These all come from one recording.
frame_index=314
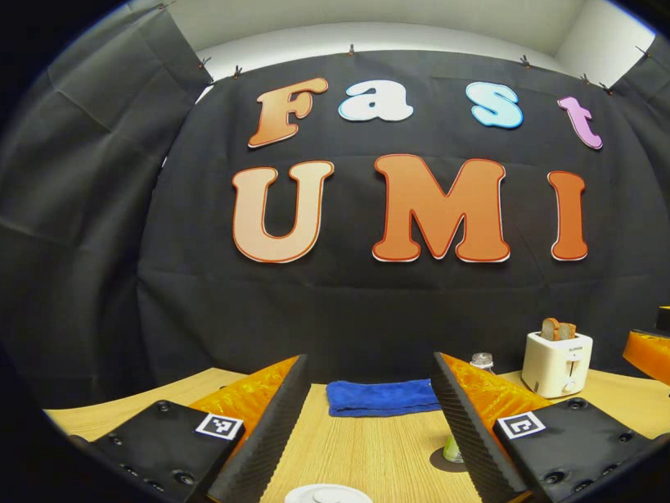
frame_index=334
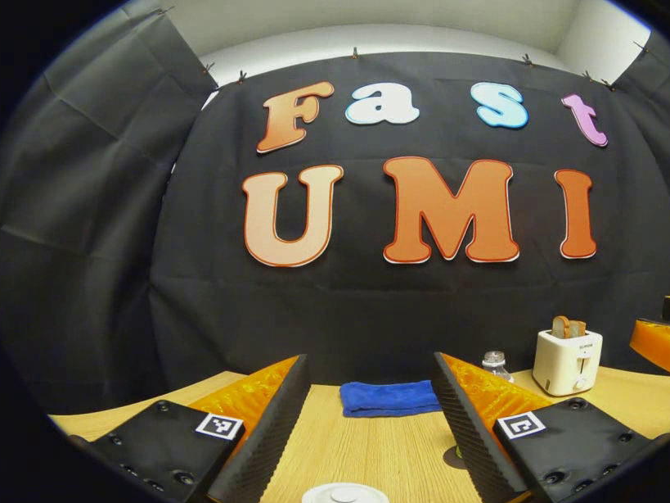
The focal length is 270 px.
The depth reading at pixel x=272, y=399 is 10 centimeters.
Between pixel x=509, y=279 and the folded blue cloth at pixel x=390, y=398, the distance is 46 centimeters.
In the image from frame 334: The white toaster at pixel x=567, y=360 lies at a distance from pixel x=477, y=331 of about 28 centimeters.
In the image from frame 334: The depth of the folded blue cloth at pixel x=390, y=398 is 51 centimeters.
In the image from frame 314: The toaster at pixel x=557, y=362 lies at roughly 35 centimeters from the camera.
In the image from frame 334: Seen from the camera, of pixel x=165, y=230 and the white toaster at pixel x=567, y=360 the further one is pixel x=165, y=230.
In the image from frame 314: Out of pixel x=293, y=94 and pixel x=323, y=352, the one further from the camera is pixel x=293, y=94.
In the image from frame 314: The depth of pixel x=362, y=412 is 47 centimeters.
